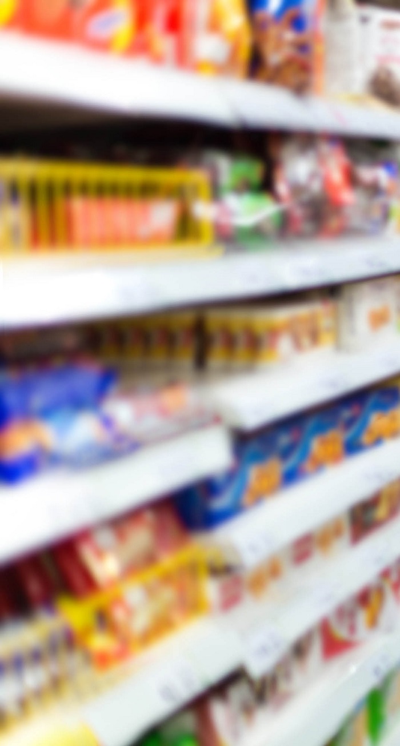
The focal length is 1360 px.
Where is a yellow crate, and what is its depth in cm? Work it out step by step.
Pixel: (145, 603)
Edges: (75, 630), (206, 578)
Span in pixels = sqrt((206 - 75)^2 + (630 - 578)^2) = 141 px
Actual span: about 24.4 cm
Depth = focal length * actual span / span in pixels = 1360 * 24.4 / 141 = 235.3 cm
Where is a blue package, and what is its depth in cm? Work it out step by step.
Pixel: (234, 484)
Edges: (186, 523), (277, 449)
Span in pixels = sqrt((277 - 186)^2 + (523 - 449)^2) = 117 px
Actual span: about 22.1 cm
Depth = focal length * actual span / span in pixels = 1360 * 22.1 / 117 = 256.9 cm
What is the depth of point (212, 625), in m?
2.465
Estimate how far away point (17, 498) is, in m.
2.100
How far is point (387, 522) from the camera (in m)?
3.200
